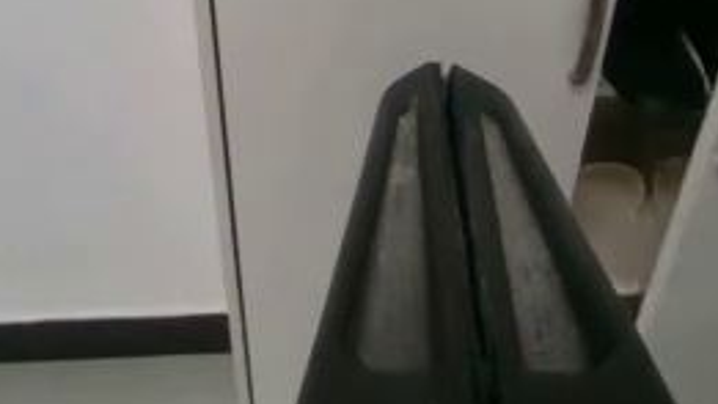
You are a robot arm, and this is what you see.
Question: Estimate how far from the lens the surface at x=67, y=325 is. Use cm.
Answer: approximately 116.7 centimetres

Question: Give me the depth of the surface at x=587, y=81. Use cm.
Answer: approximately 59.8 centimetres

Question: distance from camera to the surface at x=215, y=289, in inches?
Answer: approximately 45.6 inches

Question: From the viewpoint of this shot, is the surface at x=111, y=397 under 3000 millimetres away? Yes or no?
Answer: yes

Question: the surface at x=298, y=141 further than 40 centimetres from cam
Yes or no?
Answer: yes

